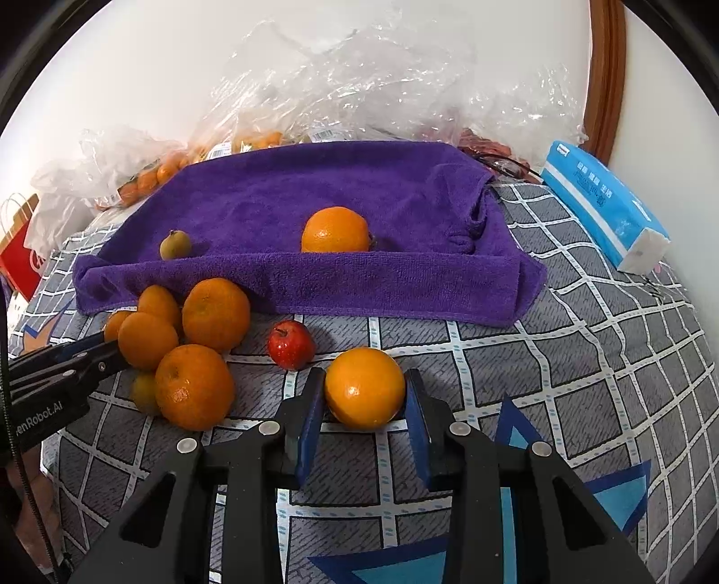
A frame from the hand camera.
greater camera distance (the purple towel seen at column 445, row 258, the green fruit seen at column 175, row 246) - The green fruit.
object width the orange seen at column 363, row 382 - 3.0cm.
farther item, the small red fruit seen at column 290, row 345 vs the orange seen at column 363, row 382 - The small red fruit.
